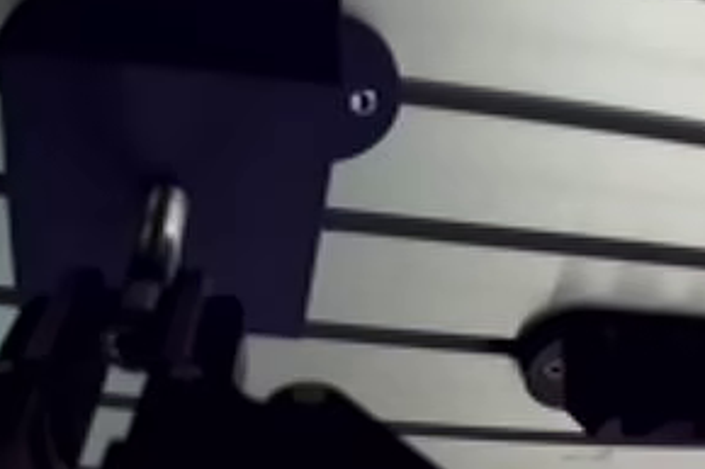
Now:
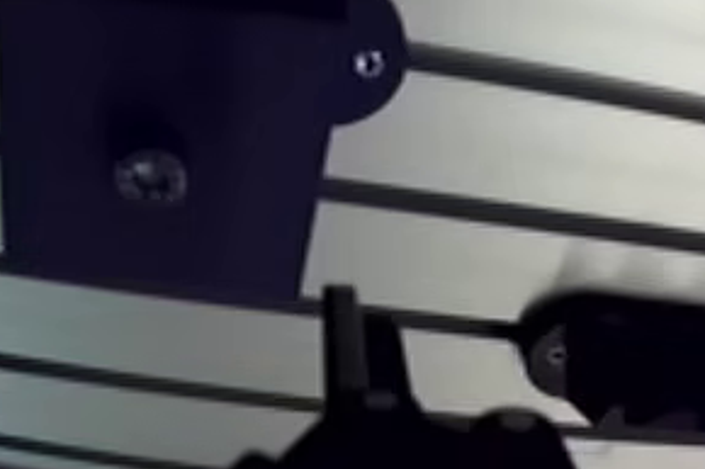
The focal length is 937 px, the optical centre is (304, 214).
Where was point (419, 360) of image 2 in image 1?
[418, 377]
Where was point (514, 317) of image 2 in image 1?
[512, 333]
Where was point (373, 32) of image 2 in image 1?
[366, 72]
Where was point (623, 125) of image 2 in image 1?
[614, 149]
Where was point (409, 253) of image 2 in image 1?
[409, 277]
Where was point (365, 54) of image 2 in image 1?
[360, 93]
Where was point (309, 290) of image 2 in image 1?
[314, 315]
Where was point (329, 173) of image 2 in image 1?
[330, 205]
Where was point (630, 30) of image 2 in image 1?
[619, 59]
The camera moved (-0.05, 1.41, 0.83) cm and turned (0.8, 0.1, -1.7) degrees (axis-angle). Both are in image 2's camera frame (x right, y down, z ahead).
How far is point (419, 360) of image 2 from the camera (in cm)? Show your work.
Same point in image 1: (418, 377)
Lens distortion: small
Corrected for the turn = (418, 377) rotated by (-0.8, -0.1, 1.7) degrees = (412, 394)
Parallax in y = 394 - 360 = 34 px
Pixels from centre = 394 - 214 = 180 px
Depth = (focal length · move down - pixels from centre · move ahead) / parallax = (937 · 1.41 - 180 · 0.83) / 34 = (1321.17 - 149.4) / 34 = 1171.77 / 34 = 34.5 cm
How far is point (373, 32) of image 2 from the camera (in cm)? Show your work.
Same point in image 1: (366, 72)
Lens distortion: small
Corrected for the turn = (366, 72) rotated by (-0.8, -0.1, 1.7) degrees = (368, 87)
Parallax in y = 87 - 32 = 55 px
Pixels from centre = 87 - 214 = -127 px
Depth = (focal length · move down - pixels from centre · move ahead) / parallax = (937 · 1.41 - (-127) · 0.83) / 55 = (1321.17 - (-105.41)) / 55 = 1426.58 / 55 = 25.9 cm
